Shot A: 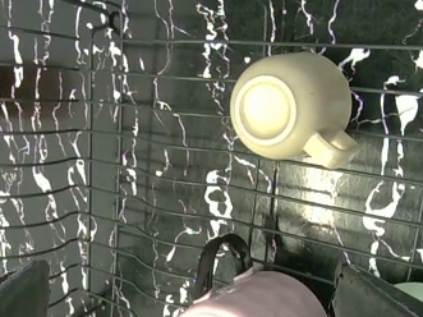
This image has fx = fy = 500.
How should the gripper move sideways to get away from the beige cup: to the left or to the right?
left
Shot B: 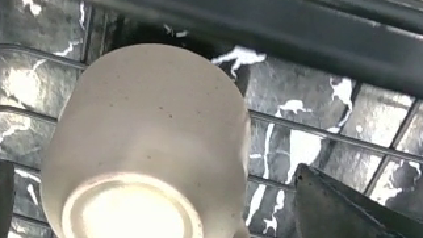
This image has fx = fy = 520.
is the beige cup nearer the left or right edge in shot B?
left
